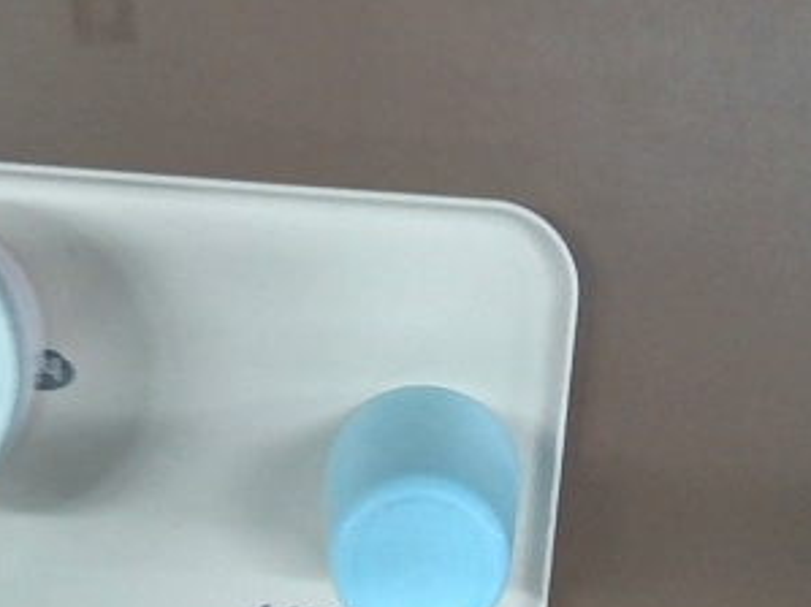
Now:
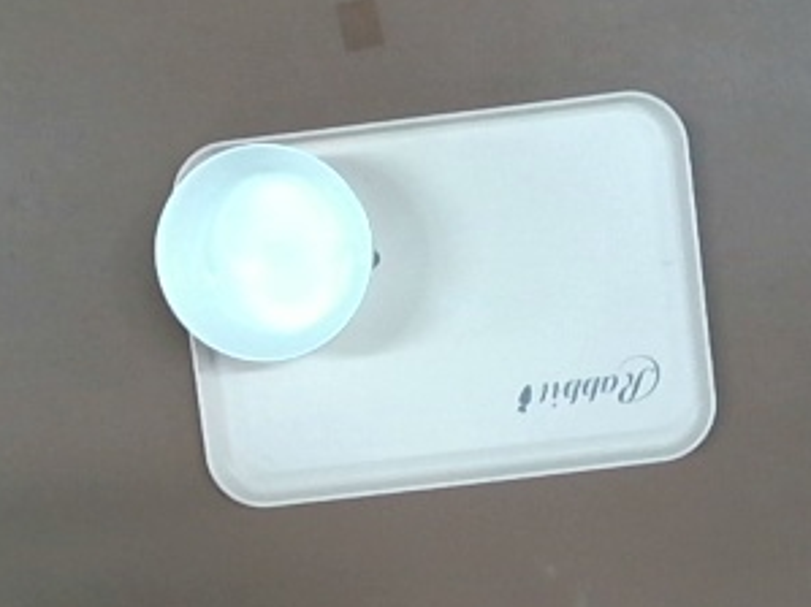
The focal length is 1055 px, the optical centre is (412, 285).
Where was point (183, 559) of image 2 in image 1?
out of view
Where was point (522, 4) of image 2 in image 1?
[365, 21]
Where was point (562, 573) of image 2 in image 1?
out of view
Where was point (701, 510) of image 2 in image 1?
out of view
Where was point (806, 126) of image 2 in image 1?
[768, 302]
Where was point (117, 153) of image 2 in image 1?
out of view
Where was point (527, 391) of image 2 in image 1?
out of view
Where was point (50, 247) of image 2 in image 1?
out of view
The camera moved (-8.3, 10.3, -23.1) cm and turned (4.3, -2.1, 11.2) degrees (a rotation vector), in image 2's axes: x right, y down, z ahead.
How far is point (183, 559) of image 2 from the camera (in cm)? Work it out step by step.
Same point in image 1: out of view, so can't triangulate
Depth: about 64.1 cm
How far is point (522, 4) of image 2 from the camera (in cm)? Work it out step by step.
Same point in image 1: (365, 21)
Lens distortion: small
Corrected for the turn = (365, 21) rotated by (-4.3, 2.1, -11.2) degrees = (362, 114)
Disparity in x = 362 - 522 = -160 px
Pixels from centre = 362 - 412 = -50 px
Depth = (focal length * move right - pixels from centre * move ahead) / disparity = (1055 * (-8.3) - (-50) * (-23.1)) / (-160) = (-8756.5 - 1155) / (-160) = -9911.5 / (-160) = 61.9 cm
